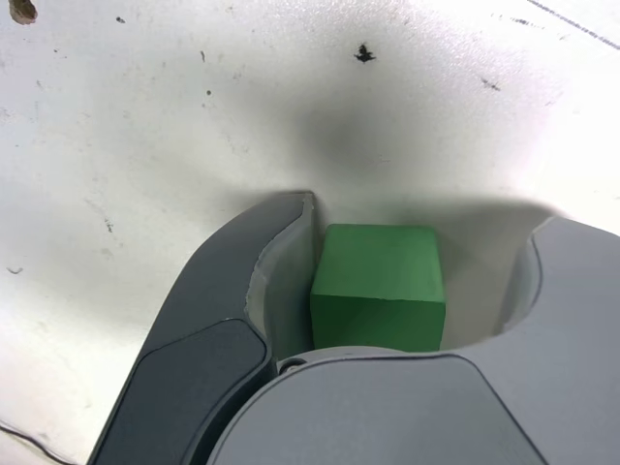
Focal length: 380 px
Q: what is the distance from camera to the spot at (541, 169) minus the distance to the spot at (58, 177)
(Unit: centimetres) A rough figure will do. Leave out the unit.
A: -4
